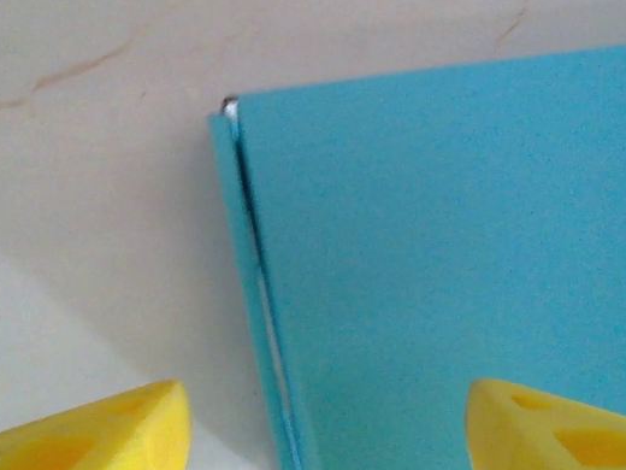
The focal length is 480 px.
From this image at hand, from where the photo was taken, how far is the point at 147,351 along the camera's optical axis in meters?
0.149

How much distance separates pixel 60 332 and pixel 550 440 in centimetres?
13.3

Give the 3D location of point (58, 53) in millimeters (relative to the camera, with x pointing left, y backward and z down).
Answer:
(73, -135, -52)

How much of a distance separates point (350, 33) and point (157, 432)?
13.2 cm

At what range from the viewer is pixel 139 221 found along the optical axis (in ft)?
0.475

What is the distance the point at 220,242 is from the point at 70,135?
54 mm

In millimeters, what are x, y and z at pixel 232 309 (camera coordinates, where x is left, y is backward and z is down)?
(26, -155, 24)

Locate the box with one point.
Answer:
(476, 253)

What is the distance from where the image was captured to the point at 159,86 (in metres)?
0.143

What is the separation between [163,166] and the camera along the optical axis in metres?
0.145

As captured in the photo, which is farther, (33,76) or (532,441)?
(33,76)

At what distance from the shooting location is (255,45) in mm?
149

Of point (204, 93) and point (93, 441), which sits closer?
point (93, 441)

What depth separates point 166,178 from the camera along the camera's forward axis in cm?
14.6

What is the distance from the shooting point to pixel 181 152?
0.479 feet

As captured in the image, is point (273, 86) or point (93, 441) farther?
point (273, 86)

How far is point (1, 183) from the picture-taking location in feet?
0.440
